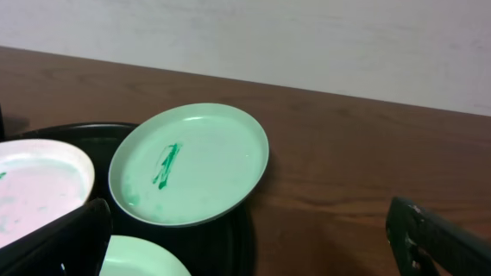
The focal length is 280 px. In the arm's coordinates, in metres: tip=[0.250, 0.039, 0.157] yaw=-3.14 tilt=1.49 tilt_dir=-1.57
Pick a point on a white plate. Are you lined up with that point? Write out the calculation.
White plate: at (32, 175)
Going straight down, the gripper lands: below the image
Offset right in the image ≈ -0.242 m
Offset up in the image ≈ 0.183 m
Image right, in the arm's axes = (cos(yaw), sin(yaw)) = (cos(-3.14), sin(-3.14)) = (-1.000, -0.002)
Image up, in the arm's axes = (-sin(yaw), cos(yaw)) = (0.002, -1.000)
Move = offset right × image right + offset up × image up = -0.242 × (-1.000, -0.002) + 0.183 × (0.002, -1.000) = (0.242, -0.183) m
Target = tip + move = (0.250, 0.039) + (0.242, -0.183) = (0.492, -0.144) m
Length of the move = √(0.242² + (-0.183)²) = 0.303 m
Lined up (within 0.02 m)? 0.303 ≥ 0.02, so no
